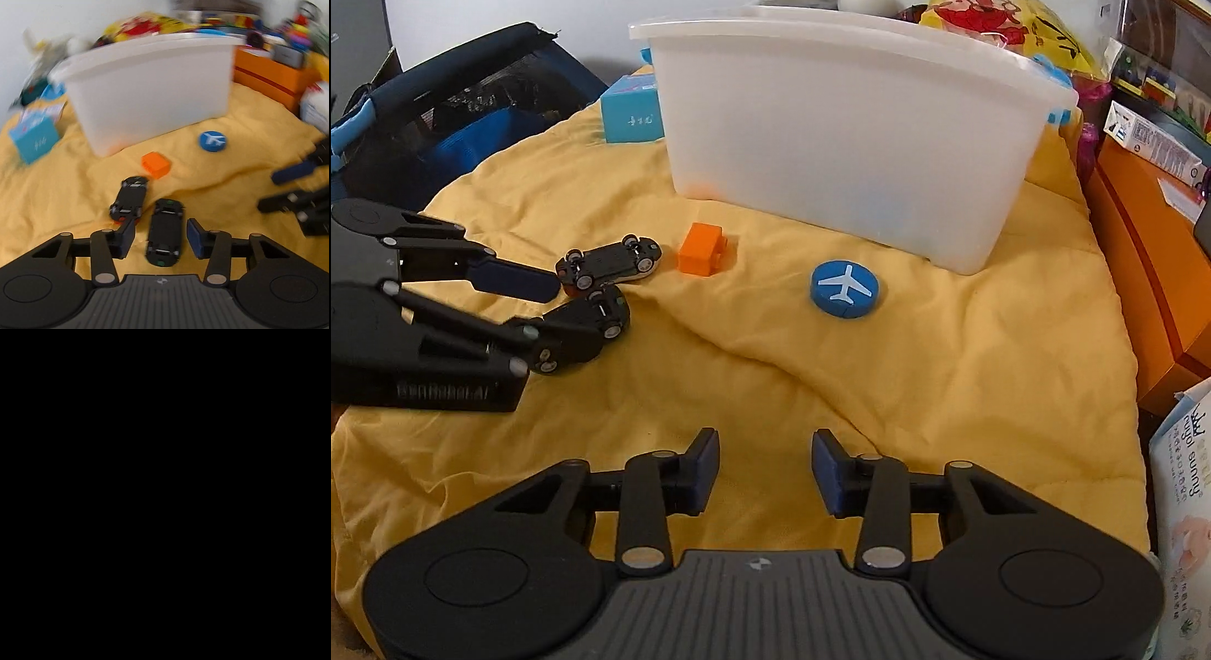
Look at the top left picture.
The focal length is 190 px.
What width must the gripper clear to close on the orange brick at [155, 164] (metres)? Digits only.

0.034

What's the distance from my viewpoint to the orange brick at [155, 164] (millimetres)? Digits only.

214

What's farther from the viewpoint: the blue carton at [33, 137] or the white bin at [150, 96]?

blue carton

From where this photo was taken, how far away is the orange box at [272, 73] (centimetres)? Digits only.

28.8

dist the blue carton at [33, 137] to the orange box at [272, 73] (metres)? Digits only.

0.462

